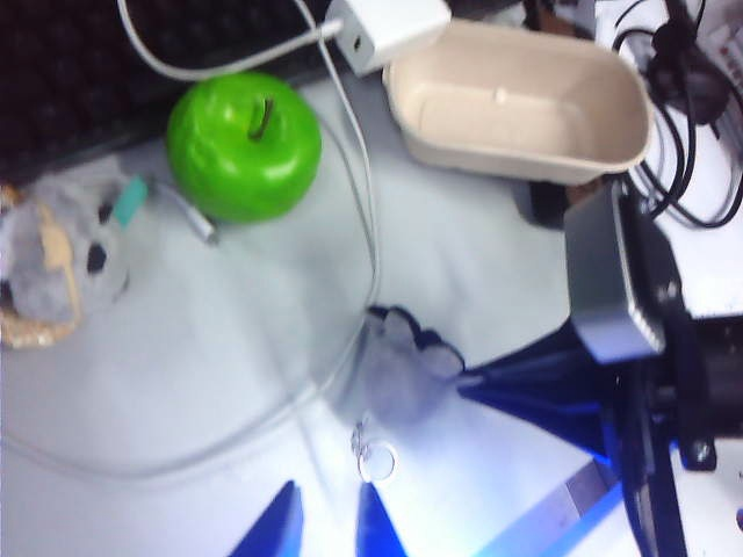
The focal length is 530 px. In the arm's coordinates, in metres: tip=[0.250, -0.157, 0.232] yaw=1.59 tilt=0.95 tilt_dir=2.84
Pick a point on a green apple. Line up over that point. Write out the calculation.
Green apple: at (244, 134)
Spot straight below the gripper: (194, 486)
Error right in the picture ≈ -0.009 m (as if seen from straight overhead; perspective puts the point's pixel right of the landing spot)
Error up in the picture ≈ 0.167 m
Picture right, in the arm's axes = (cos(yaw), sin(yaw)) = (cos(1.59), sin(1.59)) = (-0.019, 1.000)
Picture up, in the arm's axes = (-sin(yaw), cos(yaw)) = (-1.000, -0.019)
Move = error right × picture right + error up × picture up = -0.009 × (-0.019, 1.000) + 0.167 × (-1.000, -0.019) = (-0.167, -0.012) m
New position = tip + move = (0.250, -0.157) + (-0.167, -0.012) = (0.083, -0.169) m
Length of the move = √((-0.167)² + (-0.012)²) = 0.167 m
Already lined up (within 0.02 m)? 0.167 ≥ 0.02, so no
